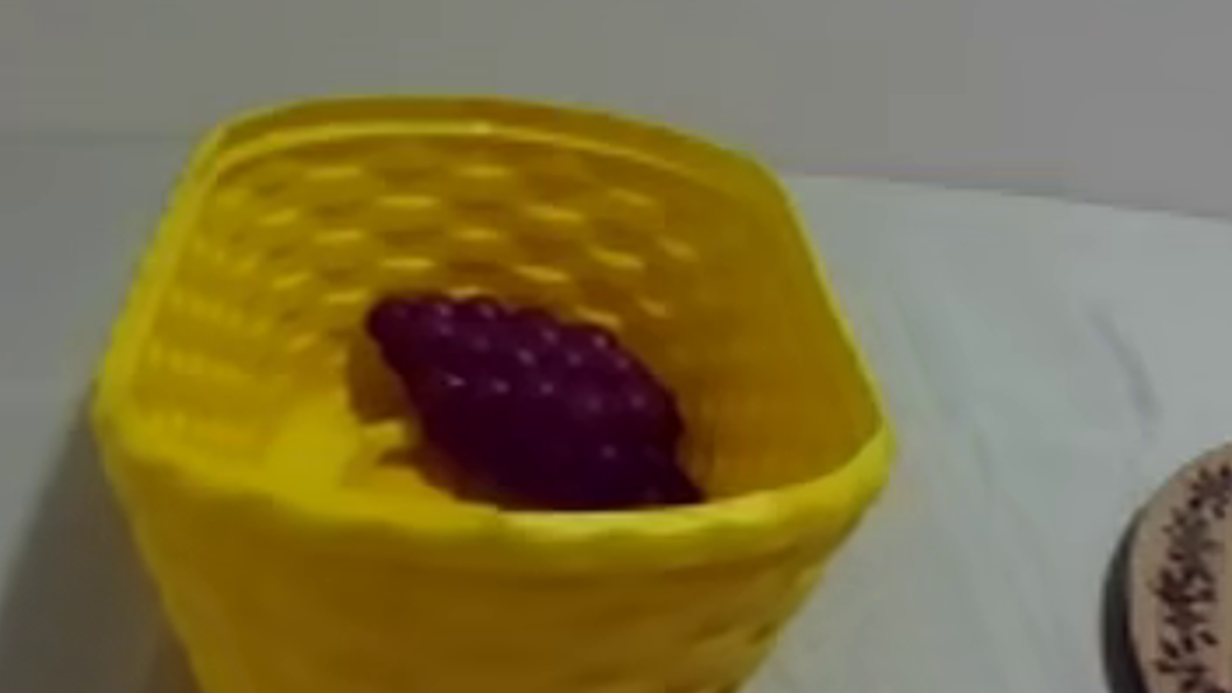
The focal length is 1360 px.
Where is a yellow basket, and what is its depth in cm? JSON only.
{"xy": [428, 631], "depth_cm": 28.8}
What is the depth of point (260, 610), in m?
0.30
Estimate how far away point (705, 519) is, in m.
0.28
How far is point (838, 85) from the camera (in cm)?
65.8
